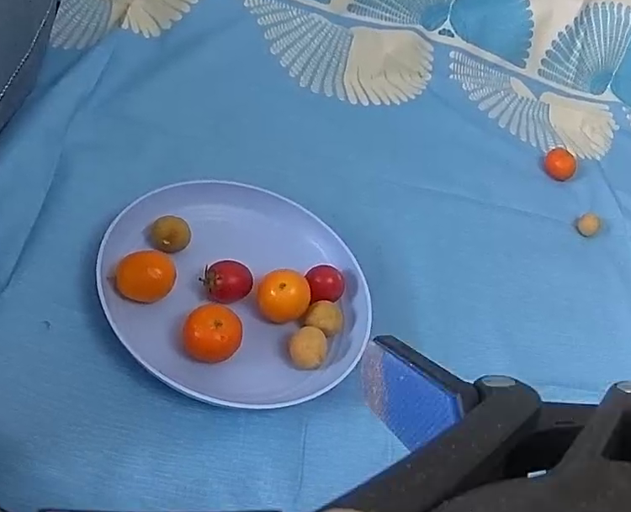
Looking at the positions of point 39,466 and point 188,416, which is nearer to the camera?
point 39,466

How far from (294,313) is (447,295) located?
6.11 inches

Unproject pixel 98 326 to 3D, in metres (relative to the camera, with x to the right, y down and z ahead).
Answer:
(-0.138, 0.047, 0.385)

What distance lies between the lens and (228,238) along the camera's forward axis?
46.8 centimetres

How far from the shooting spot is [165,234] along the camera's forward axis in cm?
43.4

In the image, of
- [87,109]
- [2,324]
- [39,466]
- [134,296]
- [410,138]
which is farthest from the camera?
[410,138]

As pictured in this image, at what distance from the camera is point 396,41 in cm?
72.7

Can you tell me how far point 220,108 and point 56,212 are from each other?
0.20 meters

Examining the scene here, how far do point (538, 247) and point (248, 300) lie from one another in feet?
1.04

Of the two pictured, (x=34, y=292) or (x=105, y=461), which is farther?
(x=34, y=292)

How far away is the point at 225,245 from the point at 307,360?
11.1 centimetres

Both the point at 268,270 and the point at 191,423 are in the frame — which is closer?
the point at 191,423

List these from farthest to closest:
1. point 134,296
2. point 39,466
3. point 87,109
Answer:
point 87,109, point 134,296, point 39,466

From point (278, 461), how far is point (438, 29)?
1.965ft

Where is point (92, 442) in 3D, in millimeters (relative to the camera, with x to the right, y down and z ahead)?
(-125, 112, 339)

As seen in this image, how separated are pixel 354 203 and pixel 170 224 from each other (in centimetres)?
18.5

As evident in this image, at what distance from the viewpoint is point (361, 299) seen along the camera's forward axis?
0.46 m

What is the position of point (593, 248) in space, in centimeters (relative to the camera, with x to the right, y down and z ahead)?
(30.4, -0.1, 63.2)

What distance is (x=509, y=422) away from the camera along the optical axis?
0.299ft

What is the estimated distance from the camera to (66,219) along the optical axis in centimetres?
43.5

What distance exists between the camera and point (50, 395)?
0.34 meters

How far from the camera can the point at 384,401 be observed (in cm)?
13.5

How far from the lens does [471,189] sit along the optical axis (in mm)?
625
